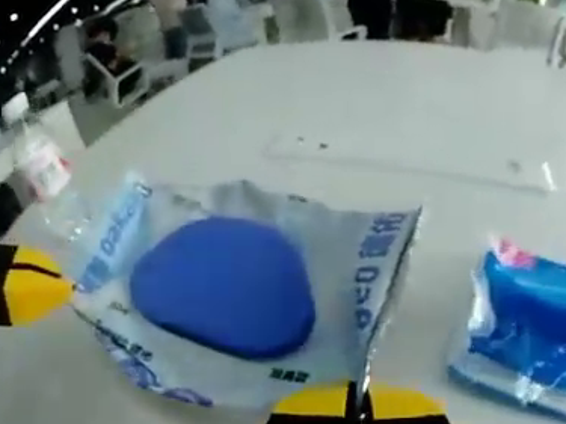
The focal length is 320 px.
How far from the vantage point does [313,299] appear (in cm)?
14.5

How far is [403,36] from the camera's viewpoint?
2.042m

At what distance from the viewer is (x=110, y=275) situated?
0.183 meters

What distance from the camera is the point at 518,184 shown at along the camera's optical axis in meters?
0.230

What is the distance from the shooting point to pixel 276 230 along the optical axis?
18.2cm

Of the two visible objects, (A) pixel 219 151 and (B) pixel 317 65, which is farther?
(B) pixel 317 65

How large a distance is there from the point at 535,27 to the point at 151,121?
1.916 m

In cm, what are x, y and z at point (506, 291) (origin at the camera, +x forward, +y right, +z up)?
(12.5, 10.7, -3.8)

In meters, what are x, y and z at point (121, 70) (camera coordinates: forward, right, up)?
(2.139, -1.337, 1.120)

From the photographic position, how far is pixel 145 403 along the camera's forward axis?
16.1cm

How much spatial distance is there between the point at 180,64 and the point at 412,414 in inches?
115.49

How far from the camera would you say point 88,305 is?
16.4cm

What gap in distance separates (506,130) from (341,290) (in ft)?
1.037

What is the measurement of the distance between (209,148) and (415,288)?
303mm

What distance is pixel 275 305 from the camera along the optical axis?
14.8 cm

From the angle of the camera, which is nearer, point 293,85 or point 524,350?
point 524,350

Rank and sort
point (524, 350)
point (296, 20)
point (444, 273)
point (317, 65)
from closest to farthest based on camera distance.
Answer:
1. point (524, 350)
2. point (444, 273)
3. point (317, 65)
4. point (296, 20)

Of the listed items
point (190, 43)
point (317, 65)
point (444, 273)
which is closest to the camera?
point (444, 273)

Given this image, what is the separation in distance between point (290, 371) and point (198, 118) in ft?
1.468

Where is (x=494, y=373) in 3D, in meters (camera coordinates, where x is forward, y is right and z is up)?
(0.116, 0.099, -0.079)

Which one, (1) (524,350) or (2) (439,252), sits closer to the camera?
(1) (524,350)

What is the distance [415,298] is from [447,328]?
0.028 m

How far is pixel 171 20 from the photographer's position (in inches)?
100.37
